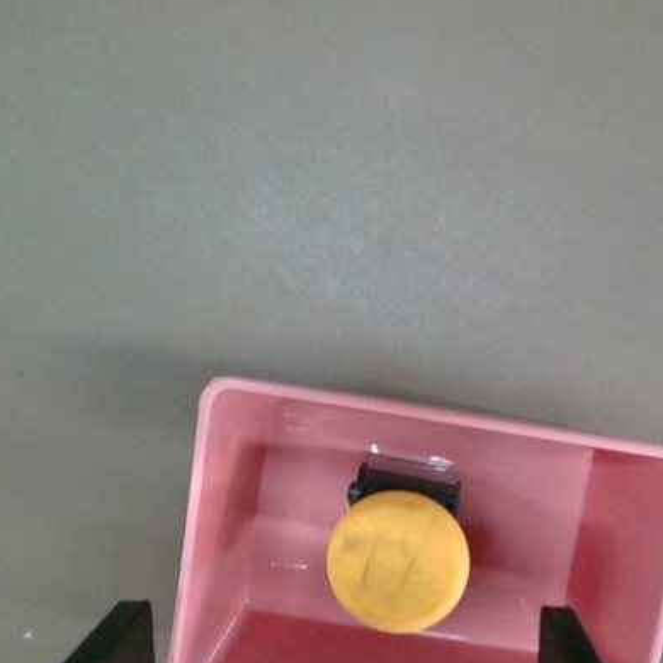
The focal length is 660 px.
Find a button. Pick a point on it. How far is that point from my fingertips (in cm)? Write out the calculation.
Where the fingertips would meet: at (351, 622), depth ≈ 16.4 cm
Button: at (395, 561), depth ≈ 17.6 cm
Forward = object depth − fingertip depth = 17.6 − 16.4 = 1.2 cm
Right of the fingertips ≈ 1.1 cm
Down from the fingertips ≈ -1.2 cm
Distance = √(forward² + right² + down²) = √(1.2² + 1.1² + (-1.2)²) = 2.0 cm
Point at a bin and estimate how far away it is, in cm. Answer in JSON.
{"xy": [629, 536], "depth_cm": 22.2}
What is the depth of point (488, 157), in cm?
24.6
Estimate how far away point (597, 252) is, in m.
0.251
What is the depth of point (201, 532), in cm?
19.1
